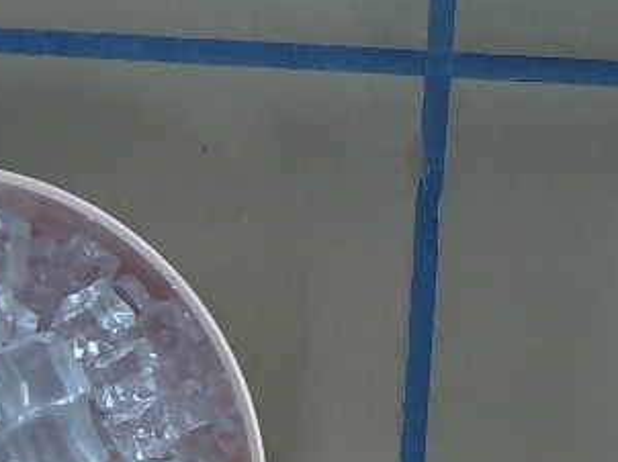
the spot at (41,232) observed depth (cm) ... 33
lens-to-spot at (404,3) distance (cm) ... 37
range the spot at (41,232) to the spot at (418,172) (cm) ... 14
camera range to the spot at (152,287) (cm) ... 33
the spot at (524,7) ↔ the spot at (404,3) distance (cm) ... 5
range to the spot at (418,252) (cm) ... 37
